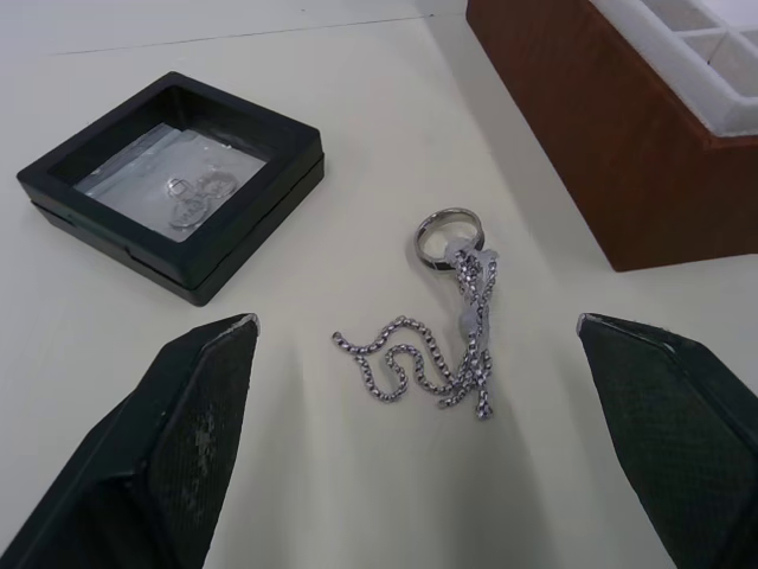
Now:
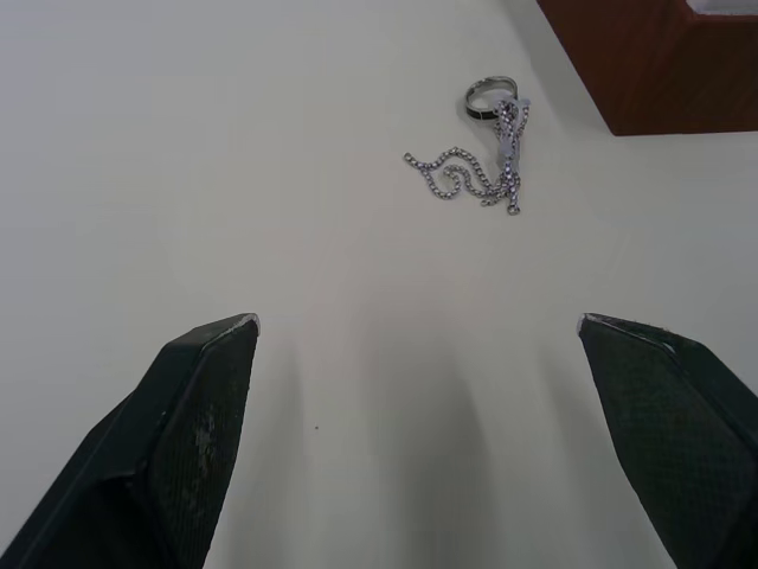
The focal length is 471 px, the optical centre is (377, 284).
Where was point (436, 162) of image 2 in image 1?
[376, 344]
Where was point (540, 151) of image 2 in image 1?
[519, 308]
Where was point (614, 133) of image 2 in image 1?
[616, 269]
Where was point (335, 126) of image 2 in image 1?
[246, 294]
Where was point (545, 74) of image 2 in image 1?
[522, 190]
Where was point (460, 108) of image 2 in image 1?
[409, 251]
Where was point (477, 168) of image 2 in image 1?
[433, 347]
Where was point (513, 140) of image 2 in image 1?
[479, 306]
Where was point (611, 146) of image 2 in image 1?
[615, 290]
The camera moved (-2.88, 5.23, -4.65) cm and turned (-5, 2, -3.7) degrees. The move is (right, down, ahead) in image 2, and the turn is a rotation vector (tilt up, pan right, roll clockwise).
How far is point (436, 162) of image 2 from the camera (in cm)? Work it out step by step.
Match in image 1: (376, 344)
Lens distortion: small
With the camera's turn undone = (376, 344) rotated by (5, -2, 3.7) degrees = (357, 302)
Disparity in y = 302 - 162 = 140 px
Pixels from centre = 302 - 284 = 18 px
Depth = (focal length * move down - pixels from centre * move ahead) / disparity = (471 * 5.23 - 18 * (-4.65)) / 140 = (2463.33 - (-83.7)) / 140 = 2547.03 / 140 = 18.2 cm
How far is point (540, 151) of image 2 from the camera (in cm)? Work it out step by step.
Match in image 1: (519, 308)
Lens distortion: small
With the camera's turn undone = (519, 308) rotated by (5, -2, 3.7) degrees = (501, 275)
Disparity in y = 275 - 151 = 124 px
Pixels from centre = 275 - 284 = -9 px
Depth = (focal length * move down - pixels from centre * move ahead) / disparity = (471 * 5.23 - (-9) * (-4.65)) / 124 = (2463.33 - 41.85) / 124 = 2421.48 / 124 = 19.5 cm
